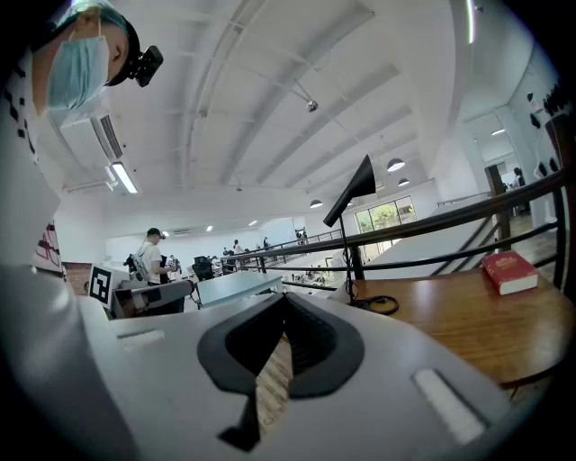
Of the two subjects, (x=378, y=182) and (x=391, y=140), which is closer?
(x=391, y=140)

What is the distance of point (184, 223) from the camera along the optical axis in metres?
4.07

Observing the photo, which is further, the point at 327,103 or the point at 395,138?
the point at 395,138

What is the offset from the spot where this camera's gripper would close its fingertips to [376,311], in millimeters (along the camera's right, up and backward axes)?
(388, -300, -346)

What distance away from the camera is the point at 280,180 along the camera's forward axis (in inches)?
222.32

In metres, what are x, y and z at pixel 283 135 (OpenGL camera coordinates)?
(-0.045, 2.415, -3.202)

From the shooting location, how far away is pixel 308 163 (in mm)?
4824

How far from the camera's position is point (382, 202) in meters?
5.73

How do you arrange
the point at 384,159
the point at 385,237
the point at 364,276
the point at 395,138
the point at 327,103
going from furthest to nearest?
the point at 384,159, the point at 395,138, the point at 327,103, the point at 364,276, the point at 385,237

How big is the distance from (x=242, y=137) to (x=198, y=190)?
2.48m

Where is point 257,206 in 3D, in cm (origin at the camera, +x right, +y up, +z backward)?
(-112.9, 82.0, -541.7)

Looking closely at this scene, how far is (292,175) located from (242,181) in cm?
203.2

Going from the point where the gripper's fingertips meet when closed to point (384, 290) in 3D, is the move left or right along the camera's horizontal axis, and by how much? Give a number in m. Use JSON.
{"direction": "right", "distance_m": 0.526}

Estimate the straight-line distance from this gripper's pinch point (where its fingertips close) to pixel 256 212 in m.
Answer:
5.45

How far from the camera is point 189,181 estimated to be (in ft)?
11.20

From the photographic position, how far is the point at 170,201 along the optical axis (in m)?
3.64

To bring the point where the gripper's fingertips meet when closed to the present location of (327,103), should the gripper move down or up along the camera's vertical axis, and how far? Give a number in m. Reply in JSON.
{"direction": "up", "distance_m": 2.818}

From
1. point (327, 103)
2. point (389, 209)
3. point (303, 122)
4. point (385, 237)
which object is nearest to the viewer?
point (385, 237)

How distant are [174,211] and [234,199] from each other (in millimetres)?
2185

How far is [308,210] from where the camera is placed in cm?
646.3

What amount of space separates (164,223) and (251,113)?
166.65 inches

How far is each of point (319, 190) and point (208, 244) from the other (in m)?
6.23

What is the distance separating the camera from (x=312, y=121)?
2.90m

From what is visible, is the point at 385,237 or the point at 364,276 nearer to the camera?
the point at 385,237

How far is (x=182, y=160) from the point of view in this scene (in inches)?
100.06

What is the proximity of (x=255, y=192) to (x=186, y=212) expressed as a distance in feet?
8.76

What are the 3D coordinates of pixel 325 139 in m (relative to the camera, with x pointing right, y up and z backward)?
(1.187, 2.625, -3.574)
